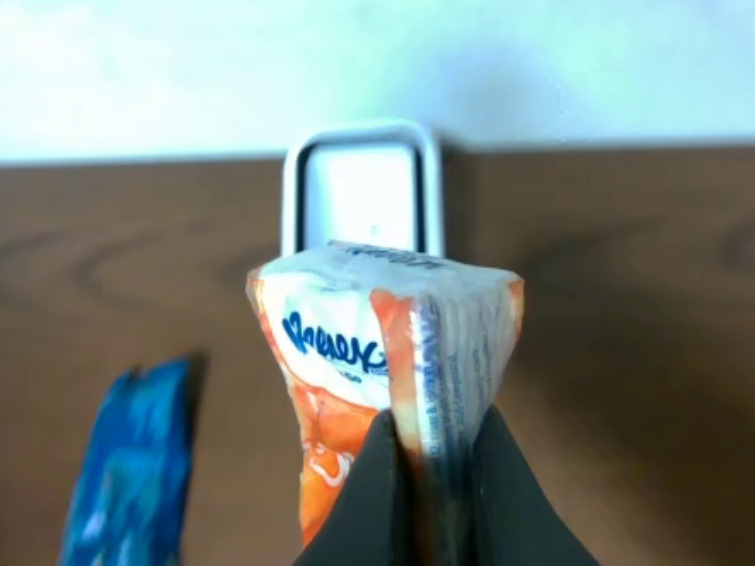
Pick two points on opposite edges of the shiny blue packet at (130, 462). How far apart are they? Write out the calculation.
True span ~ 5.3 cm
Endpoints: (86, 457), (189, 470)
Span in the image = sqrt((189 - 86)**2 + (470 - 457)**2) = 104 px
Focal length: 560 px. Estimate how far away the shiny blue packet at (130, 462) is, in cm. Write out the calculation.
Depth = focal length * true span / span in the image = 560 * 5.3 / 104 = 28.5 cm
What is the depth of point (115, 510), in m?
0.28
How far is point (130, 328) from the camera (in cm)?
36.3
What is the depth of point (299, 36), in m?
0.32
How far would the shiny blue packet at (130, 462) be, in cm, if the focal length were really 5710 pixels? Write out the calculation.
Depth = focal length * true span / span in the image = 5710 * 5.3 / 104 = 291.0 cm
